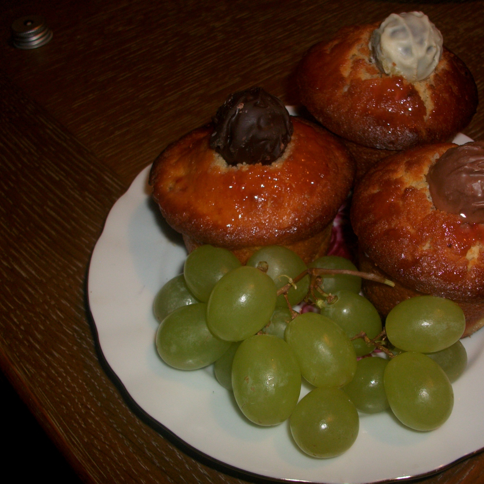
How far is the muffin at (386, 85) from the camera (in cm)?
27.2
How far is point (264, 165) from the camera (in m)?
0.199
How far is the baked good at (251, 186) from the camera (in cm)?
23.9
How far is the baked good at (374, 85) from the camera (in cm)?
27.2
